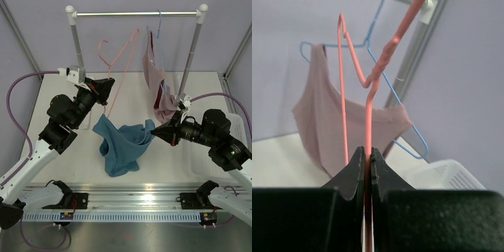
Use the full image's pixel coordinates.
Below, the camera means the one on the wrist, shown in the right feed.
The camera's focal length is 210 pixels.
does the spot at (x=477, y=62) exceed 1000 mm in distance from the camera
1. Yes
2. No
2. No
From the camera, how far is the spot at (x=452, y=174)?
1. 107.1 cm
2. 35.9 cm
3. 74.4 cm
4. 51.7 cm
3. 74.4 cm
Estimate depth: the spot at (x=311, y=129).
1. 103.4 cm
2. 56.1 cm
2. 56.1 cm
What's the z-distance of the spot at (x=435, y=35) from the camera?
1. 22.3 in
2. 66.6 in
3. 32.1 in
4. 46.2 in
3. 32.1 in
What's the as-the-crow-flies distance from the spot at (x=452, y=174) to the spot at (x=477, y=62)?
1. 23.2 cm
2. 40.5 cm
2. 40.5 cm
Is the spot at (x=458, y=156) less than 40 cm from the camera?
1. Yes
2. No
2. No
